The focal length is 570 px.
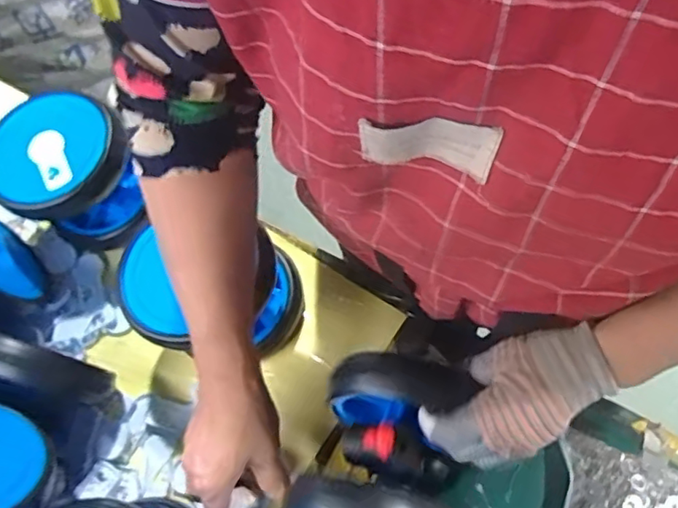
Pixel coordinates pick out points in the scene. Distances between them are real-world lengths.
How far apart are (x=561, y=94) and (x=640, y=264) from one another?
0.386ft

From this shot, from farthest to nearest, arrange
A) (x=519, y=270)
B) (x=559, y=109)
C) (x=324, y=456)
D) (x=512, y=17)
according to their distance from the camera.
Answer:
(x=324, y=456) > (x=519, y=270) > (x=559, y=109) > (x=512, y=17)

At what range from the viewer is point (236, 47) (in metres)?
0.304

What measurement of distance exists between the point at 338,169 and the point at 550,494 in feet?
1.262

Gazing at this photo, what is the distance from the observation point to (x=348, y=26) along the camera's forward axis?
21.1cm

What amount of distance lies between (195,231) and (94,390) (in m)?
0.257

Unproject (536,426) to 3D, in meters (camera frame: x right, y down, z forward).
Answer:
(0.136, 0.116, 0.374)

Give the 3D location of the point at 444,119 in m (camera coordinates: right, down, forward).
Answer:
(0.047, -0.060, 0.245)

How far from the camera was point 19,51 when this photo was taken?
1269 millimetres

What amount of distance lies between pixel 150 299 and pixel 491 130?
0.361 metres

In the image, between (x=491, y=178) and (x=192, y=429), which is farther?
(x=192, y=429)

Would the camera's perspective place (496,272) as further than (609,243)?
Yes

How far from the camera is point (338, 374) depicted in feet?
1.495

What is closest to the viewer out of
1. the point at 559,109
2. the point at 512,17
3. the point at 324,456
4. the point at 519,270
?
the point at 512,17

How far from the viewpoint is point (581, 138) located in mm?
213

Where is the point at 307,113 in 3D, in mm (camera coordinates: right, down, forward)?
(-13, -67, 271)

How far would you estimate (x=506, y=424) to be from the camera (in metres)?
0.372

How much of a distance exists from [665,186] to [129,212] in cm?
58.6

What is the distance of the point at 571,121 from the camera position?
0.211 metres

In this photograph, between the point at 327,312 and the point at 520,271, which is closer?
the point at 520,271

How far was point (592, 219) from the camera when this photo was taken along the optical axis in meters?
0.251

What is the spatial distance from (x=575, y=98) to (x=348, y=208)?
0.569 ft

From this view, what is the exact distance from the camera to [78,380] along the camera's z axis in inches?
22.17
